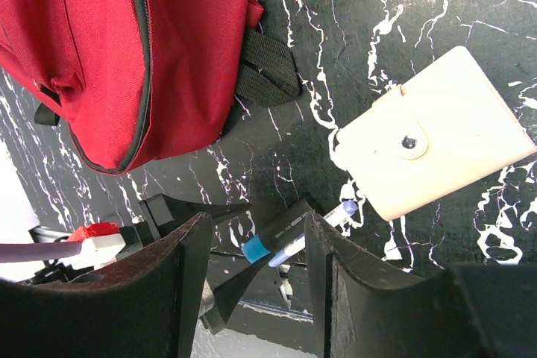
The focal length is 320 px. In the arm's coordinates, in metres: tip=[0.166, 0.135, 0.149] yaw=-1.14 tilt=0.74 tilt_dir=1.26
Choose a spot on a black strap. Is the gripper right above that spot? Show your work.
Black strap: at (271, 89)
Spot straight below the gripper: (352, 152)
Error right in the image: about -0.076 m
Error up in the image: about 0.040 m
Image right, in the arm's axes = (cos(yaw), sin(yaw)) = (cos(-1.14), sin(-1.14)) = (0.418, -0.909)
Image up, in the arm's axes = (-sin(yaw), cos(yaw)) = (0.909, 0.418)
Move = error right * image right + error up * image up = -0.076 * (0.418, -0.909) + 0.040 * (0.909, 0.418) = (0.005, 0.086) m
Goal = tip + move = (0.166, 0.135) + (0.005, 0.086) = (0.171, 0.221) m
Length of the move = sqrt(0.005^2 + 0.086^2) = 0.086 m
Lined up (within 0.02 m)? 0.086 >= 0.02, so no
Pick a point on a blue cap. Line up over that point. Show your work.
Blue cap: at (253, 250)
Spot straight below the gripper: (352, 152)
Error right in the image: about -0.095 m
Error up in the image: about -0.123 m
Image right, in the arm's axes = (cos(yaw), sin(yaw)) = (cos(-1.14), sin(-1.14)) = (0.418, -0.909)
Image up, in the arm's axes = (-sin(yaw), cos(yaw)) = (0.909, 0.418)
Move = error right * image right + error up * image up = -0.095 * (0.418, -0.909) + (-0.123) * (0.909, 0.418) = (-0.152, 0.035) m
Goal = tip + move = (0.166, 0.135) + (-0.152, 0.035) = (0.014, 0.170) m
Length of the move = sqrt((-0.152)^2 + 0.035^2) = 0.156 m
Lined up already (within 0.02 m)? 0.156 >= 0.02, so no
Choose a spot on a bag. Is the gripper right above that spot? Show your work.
Bag: at (131, 65)
Spot straight below the gripper: (352, 152)
Error right in the image: about -0.128 m
Error up in the image: about 0.062 m
Image right, in the arm's axes = (cos(yaw), sin(yaw)) = (cos(-1.14), sin(-1.14)) = (0.418, -0.909)
Image up, in the arm's axes = (-sin(yaw), cos(yaw)) = (0.909, 0.418)
Move = error right * image right + error up * image up = -0.128 * (0.418, -0.909) + 0.062 * (0.909, 0.418) = (0.003, 0.142) m
Goal = tip + move = (0.166, 0.135) + (0.003, 0.142) = (0.169, 0.277) m
Length of the move = sqrt(0.003^2 + 0.142^2) = 0.142 m
Lined up (within 0.02 m)? 0.142 >= 0.02, so no
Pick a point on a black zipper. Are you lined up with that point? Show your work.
Black zipper: at (142, 14)
Spot straight below the gripper: (352, 152)
Error right in the image: about -0.098 m
Error up in the image: about 0.091 m
Image right, in the arm's axes = (cos(yaw), sin(yaw)) = (cos(-1.14), sin(-1.14)) = (0.418, -0.909)
Image up, in the arm's axes = (-sin(yaw), cos(yaw)) = (0.909, 0.418)
Move = error right * image right + error up * image up = -0.098 * (0.418, -0.909) + 0.091 * (0.909, 0.418) = (0.042, 0.127) m
Goal = tip + move = (0.166, 0.135) + (0.042, 0.127) = (0.208, 0.262) m
Length of the move = sqrt(0.042^2 + 0.127^2) = 0.134 m
Lined up (within 0.02 m)? 0.134 >= 0.02, so no
